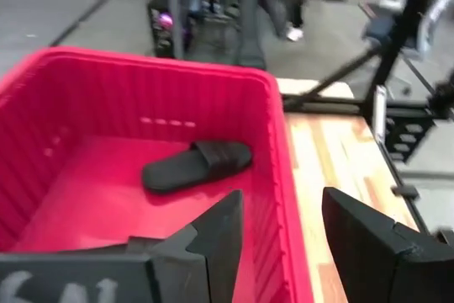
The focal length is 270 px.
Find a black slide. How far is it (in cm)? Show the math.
Pixel: (214, 159)
Opposite edges: (142, 177), (249, 150)
Apparent size = √((249 − 142)² + (177 − 150)²) = 110 px
Physical size ≈ 23.1 cm
Depth = focal length × physical size ÷ apparent size = 270 × 23.1 ÷ 110 = 56.7 cm
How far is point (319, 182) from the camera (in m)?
0.64
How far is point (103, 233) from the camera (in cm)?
48.2
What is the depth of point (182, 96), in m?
0.57
